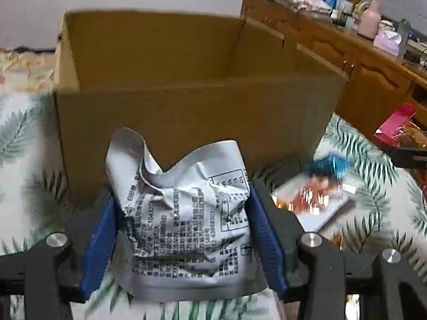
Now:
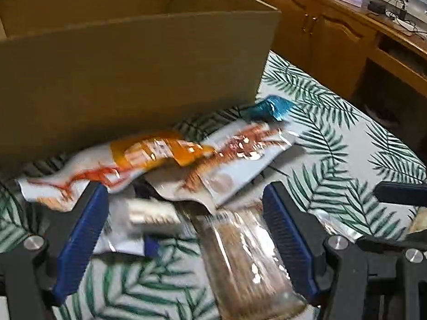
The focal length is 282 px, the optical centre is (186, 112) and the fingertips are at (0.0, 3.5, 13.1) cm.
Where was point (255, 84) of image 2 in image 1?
[316, 141]
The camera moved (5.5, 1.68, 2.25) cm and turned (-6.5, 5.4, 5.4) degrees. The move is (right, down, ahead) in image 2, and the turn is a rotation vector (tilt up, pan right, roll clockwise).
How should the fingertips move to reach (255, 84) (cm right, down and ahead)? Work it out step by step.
Match in image 1: (316, 141)
Lens distortion: too large to triangulate
Depth ~ 33.0 cm
Right of the camera ~ 8.2 cm
Down from the camera ~ -3.4 cm
From the fingertips = (right, down, depth) - fingertips = (8.2, -3.4, 33.0) - (0.0, 3.5, 13.1) = (8.2, -6.9, 19.9) cm
Between the fingers? no
